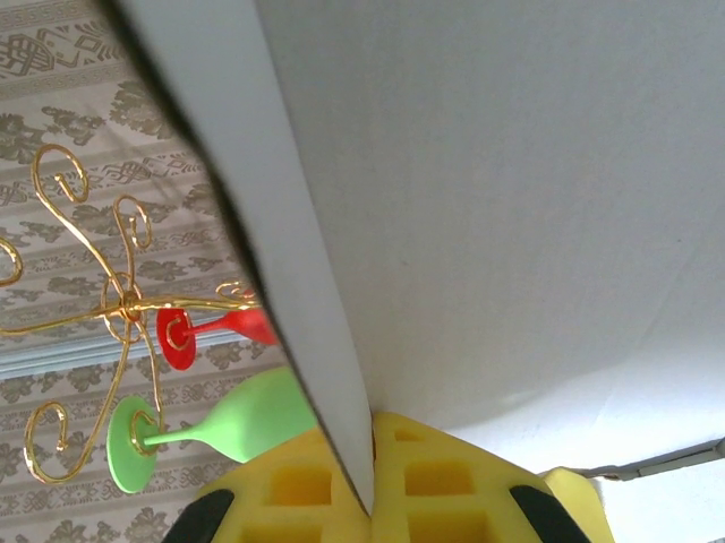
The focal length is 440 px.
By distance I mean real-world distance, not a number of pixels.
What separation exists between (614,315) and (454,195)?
0.183 ft

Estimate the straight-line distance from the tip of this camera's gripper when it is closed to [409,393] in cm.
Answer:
1.6

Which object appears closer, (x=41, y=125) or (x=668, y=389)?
(x=668, y=389)

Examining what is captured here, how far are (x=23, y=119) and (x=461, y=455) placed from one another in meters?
0.460

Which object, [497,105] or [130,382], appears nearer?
[497,105]

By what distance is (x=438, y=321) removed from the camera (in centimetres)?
9.5

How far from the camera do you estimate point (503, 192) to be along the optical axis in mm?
80

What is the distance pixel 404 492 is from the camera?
6.4cm

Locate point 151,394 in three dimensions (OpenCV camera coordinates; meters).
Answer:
(-0.399, 0.229, 0.816)

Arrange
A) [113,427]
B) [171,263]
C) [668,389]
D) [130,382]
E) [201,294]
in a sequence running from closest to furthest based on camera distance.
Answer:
[668,389], [113,427], [171,263], [201,294], [130,382]

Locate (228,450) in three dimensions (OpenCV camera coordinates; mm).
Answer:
(-107, 140, 342)

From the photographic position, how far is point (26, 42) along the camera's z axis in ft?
1.039

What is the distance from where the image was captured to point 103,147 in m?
0.417

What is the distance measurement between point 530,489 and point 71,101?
1.447 feet

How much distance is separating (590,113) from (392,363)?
6.1cm

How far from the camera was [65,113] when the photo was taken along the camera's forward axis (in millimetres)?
376

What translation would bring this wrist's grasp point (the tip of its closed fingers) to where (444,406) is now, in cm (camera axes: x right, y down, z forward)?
(1.9, -0.1, 1.8)

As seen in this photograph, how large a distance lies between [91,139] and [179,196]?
109mm

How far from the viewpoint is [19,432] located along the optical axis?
0.809m

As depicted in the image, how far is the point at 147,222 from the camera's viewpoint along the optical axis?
20.37 inches

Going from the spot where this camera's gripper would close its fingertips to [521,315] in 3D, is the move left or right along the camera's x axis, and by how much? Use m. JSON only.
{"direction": "right", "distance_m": 0.034}

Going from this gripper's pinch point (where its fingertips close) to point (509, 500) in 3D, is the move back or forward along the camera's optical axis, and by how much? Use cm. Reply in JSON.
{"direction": "back", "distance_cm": 3.3}

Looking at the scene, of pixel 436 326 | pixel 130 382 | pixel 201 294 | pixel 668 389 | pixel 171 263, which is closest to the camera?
pixel 436 326

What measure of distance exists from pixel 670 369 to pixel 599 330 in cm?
3.4

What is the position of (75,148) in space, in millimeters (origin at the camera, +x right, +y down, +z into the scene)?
(-274, -116, 412)

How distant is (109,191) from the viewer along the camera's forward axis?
473 mm

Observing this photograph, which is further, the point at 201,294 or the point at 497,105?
the point at 201,294
